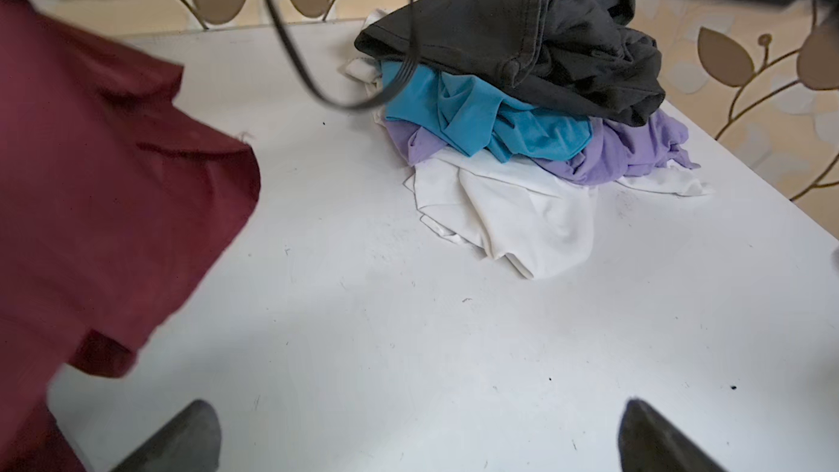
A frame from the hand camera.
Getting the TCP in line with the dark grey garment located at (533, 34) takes 0.12 m right and 0.04 m up.
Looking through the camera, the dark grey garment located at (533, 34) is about 0.42 m away.
